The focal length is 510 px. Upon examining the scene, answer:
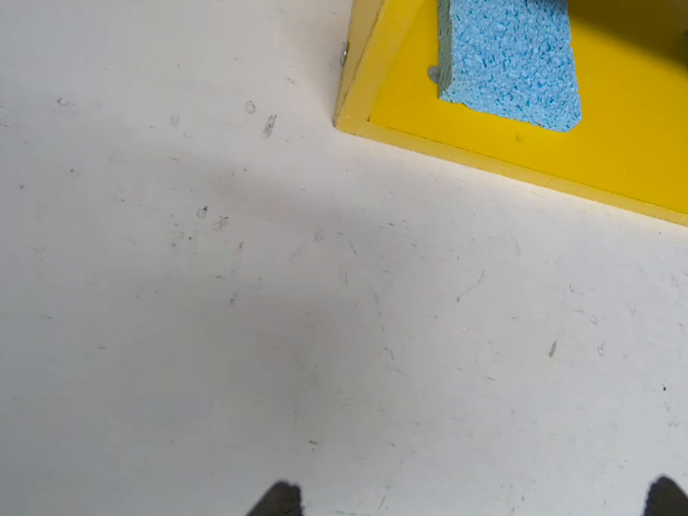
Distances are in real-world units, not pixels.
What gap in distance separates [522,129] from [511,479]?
153 millimetres

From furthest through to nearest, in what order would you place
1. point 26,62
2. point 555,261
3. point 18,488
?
point 555,261 > point 26,62 > point 18,488

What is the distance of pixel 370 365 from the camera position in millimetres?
211

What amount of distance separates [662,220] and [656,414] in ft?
0.346

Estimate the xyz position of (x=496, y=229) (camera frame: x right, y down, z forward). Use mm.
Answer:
(75, -13, 241)

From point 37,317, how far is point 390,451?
0.409 feet

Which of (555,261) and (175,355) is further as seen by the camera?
(555,261)

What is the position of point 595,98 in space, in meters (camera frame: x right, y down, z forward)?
(0.145, -0.086, 0.266)

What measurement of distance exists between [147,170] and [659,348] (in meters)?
0.248

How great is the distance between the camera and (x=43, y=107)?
21.5cm

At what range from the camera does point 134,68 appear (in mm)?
226

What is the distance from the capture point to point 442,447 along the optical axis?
0.681 feet

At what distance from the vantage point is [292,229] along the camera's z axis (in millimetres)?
220

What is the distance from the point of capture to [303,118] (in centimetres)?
23.6

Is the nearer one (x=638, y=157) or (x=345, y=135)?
(x=345, y=135)

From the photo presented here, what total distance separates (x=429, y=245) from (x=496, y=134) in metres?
0.064

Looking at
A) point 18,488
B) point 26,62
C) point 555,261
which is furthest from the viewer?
point 555,261

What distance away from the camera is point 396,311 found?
0.219 m

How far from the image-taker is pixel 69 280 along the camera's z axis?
20.0cm

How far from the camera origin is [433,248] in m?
0.231

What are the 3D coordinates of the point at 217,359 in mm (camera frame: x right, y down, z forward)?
(-41, 32, 202)

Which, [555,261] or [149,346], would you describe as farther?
[555,261]

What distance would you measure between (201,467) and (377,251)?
0.311 feet
